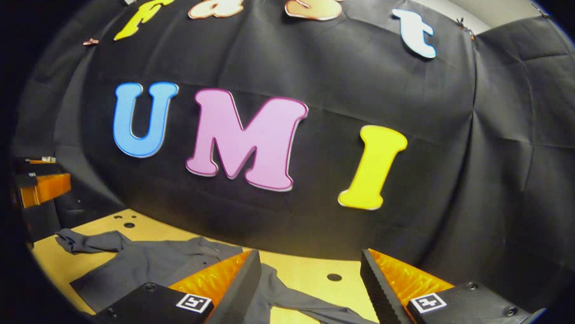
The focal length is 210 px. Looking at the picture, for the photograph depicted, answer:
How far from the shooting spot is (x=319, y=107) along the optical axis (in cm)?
58.9

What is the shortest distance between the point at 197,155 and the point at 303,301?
606 millimetres

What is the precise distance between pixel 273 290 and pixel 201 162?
50.8 cm

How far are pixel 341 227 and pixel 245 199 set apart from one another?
35.7 centimetres

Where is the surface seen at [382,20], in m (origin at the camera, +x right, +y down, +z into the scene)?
(0.332, -0.612, 0.524)

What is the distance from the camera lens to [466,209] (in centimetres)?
51.3

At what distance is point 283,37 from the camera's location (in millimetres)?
559

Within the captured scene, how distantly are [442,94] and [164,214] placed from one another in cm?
122.5

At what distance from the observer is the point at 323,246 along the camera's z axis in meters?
0.711

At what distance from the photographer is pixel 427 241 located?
2.136 feet

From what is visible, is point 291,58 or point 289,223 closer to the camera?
point 291,58

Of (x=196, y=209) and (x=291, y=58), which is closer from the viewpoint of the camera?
(x=291, y=58)

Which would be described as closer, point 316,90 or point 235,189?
point 316,90

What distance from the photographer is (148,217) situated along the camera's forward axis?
2.532ft

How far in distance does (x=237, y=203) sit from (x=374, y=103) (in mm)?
590

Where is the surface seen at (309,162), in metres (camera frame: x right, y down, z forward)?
(0.067, 0.001, 0.621)

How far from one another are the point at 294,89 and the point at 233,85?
0.193 meters

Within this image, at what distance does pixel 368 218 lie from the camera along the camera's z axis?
2.180 feet

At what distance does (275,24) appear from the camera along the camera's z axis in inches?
21.68

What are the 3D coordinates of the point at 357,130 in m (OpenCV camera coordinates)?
(0.214, -0.111, 0.594)

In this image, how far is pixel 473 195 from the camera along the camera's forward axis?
50.0 centimetres
